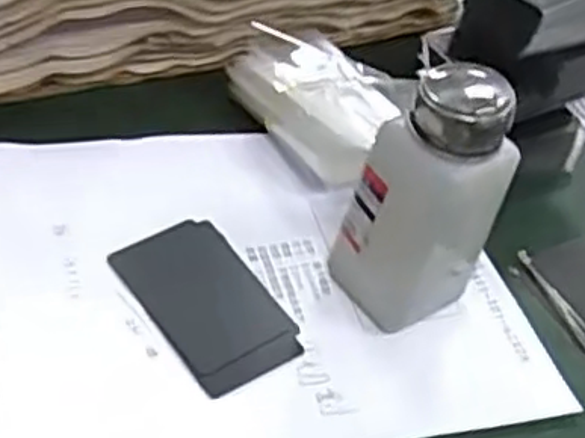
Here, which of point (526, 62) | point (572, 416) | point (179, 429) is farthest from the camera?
point (526, 62)

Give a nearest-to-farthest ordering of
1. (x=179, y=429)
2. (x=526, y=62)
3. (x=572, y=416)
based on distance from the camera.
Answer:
(x=179, y=429), (x=572, y=416), (x=526, y=62)

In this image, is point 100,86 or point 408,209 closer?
point 408,209

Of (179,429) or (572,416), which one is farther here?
(572,416)

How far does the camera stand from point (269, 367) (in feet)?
1.347

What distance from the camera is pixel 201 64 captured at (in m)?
0.548

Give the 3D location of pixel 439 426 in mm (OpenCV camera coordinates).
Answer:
(64, 92, 405)

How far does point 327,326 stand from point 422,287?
0.050 m

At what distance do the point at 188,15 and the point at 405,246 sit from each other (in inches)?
8.22

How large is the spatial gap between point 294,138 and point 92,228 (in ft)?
0.415

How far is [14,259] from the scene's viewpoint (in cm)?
42.1

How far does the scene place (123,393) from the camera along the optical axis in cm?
38.6

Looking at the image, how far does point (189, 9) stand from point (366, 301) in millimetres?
206

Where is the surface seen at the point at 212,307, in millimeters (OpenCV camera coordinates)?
(-39, 42, 425)

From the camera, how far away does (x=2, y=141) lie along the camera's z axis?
46.8cm

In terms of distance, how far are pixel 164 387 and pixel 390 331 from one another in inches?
4.59

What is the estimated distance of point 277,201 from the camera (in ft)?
1.603

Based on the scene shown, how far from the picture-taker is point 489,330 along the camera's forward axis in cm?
45.0

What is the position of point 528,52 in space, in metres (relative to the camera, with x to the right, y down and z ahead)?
(0.119, -0.086, 0.467)

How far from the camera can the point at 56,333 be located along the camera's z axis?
400 mm

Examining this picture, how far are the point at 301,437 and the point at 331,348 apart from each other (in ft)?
0.172

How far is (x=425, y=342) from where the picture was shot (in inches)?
17.32
